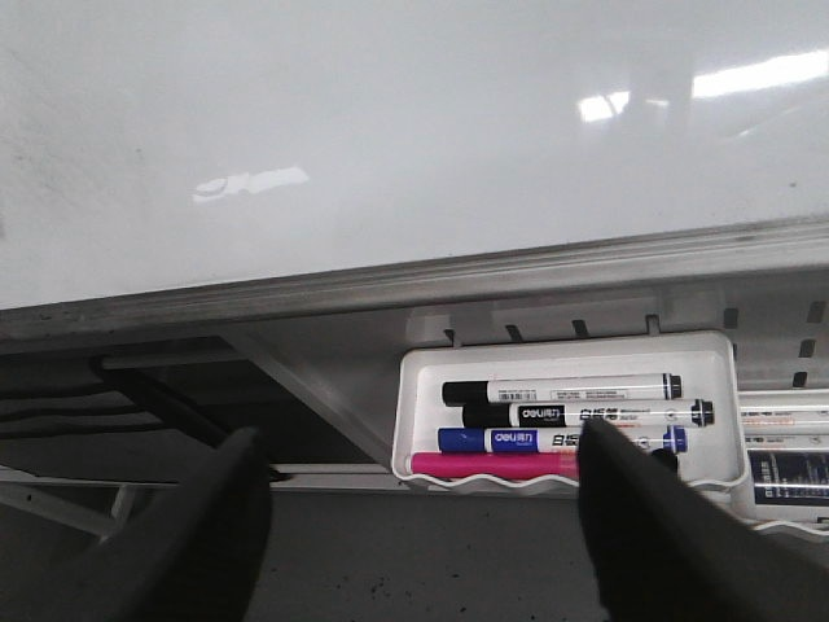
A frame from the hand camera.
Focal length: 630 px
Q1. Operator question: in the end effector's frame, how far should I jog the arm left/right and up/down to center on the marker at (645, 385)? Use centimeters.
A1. right by 13.4, then down by 10.7

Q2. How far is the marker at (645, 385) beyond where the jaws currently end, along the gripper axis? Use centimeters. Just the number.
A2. 22.9

